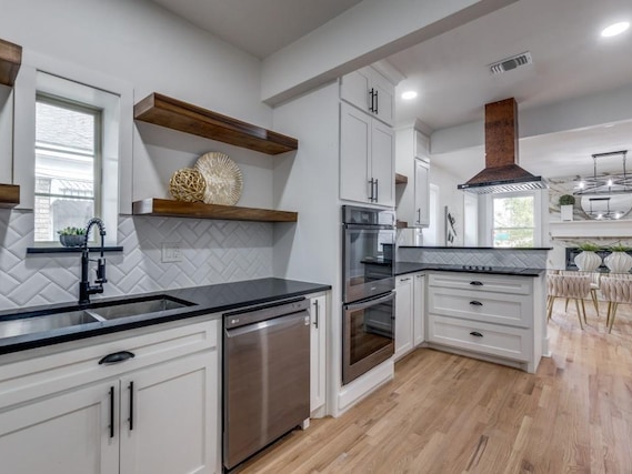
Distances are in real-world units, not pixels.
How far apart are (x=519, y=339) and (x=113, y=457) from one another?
3.19 m

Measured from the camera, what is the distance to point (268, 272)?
273 cm

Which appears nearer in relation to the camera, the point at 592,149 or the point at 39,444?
the point at 39,444

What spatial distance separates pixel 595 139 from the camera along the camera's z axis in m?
4.51

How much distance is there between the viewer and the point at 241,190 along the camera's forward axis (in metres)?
2.53

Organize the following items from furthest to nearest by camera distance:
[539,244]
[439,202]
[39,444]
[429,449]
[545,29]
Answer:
1. [539,244]
2. [439,202]
3. [545,29]
4. [429,449]
5. [39,444]

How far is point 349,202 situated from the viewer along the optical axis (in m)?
2.41

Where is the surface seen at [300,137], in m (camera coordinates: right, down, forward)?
(-0.12, -0.78, 2.55)

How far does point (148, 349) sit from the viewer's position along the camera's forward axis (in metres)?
1.42

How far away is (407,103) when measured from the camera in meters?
3.69

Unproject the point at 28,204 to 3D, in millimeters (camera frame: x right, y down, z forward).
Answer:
(-1421, -159, 1632)

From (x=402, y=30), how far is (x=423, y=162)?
2.74 m

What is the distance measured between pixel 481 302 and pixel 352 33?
2.65 metres

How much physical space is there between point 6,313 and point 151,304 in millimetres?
625

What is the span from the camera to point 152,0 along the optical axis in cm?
206

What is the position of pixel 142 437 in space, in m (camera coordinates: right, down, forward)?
(-0.73, 0.85, 1.39)

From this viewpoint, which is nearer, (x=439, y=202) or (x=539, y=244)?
(x=439, y=202)

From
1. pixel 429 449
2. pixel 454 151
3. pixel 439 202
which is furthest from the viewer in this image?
pixel 439 202

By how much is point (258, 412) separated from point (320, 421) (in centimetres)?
64

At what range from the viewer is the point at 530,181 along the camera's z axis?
333cm

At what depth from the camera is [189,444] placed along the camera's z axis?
5.09 feet

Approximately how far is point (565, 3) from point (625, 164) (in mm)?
5676

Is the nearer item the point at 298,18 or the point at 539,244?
the point at 298,18
